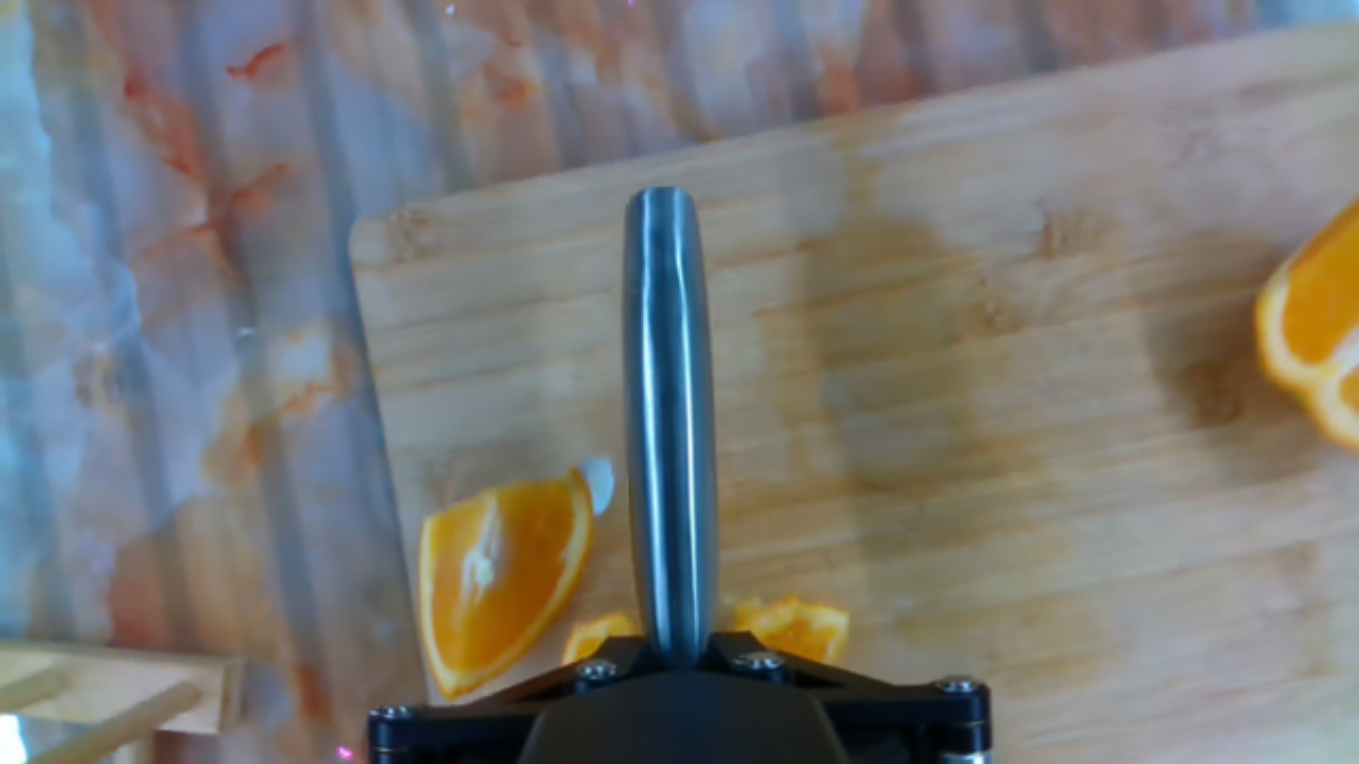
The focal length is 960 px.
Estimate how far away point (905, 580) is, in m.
0.302
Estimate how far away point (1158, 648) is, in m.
0.300
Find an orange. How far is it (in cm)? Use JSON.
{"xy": [506, 578], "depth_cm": 27.1}
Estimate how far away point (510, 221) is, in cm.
30.8
